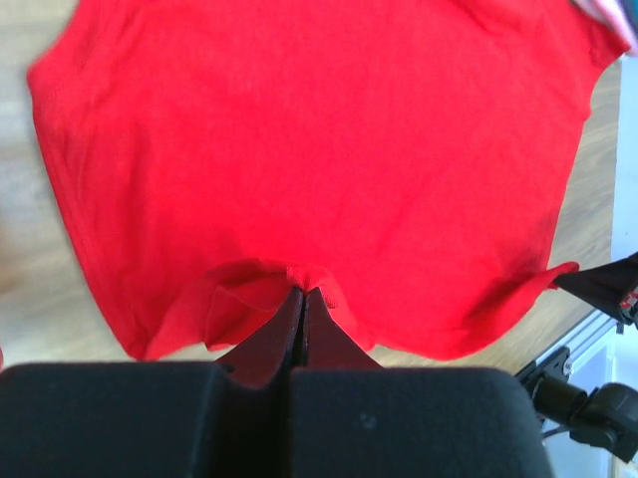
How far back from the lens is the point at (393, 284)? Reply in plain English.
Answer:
The estimated depth of the point at (393, 284) from the camera is 0.391 m.
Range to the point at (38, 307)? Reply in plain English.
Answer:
The image puts the point at (38, 307) at a depth of 0.232 m.
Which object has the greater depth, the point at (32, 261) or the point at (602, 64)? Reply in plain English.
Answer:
Between the point at (32, 261) and the point at (602, 64), the greater distance from the camera belongs to the point at (602, 64).
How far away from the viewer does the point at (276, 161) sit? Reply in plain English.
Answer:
The depth of the point at (276, 161) is 0.302 m.
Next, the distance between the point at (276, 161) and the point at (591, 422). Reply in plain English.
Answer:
The real-world distance between the point at (276, 161) and the point at (591, 422) is approximately 0.542 m.
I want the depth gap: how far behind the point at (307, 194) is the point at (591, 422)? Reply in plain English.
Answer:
From the viewpoint, the point at (591, 422) is farther than the point at (307, 194) by approximately 0.194 m.
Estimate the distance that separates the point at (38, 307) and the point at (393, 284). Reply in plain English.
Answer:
In the real scene, the point at (38, 307) and the point at (393, 284) are separated by 0.289 m, point to point.
